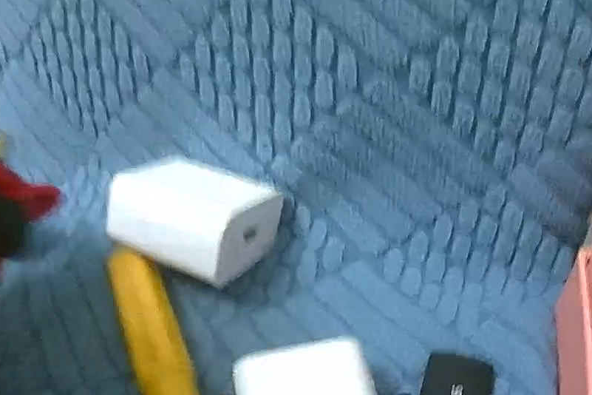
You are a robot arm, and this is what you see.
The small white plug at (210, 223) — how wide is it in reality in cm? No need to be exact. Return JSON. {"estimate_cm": 7}
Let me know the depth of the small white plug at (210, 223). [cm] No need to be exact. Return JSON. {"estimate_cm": 20}
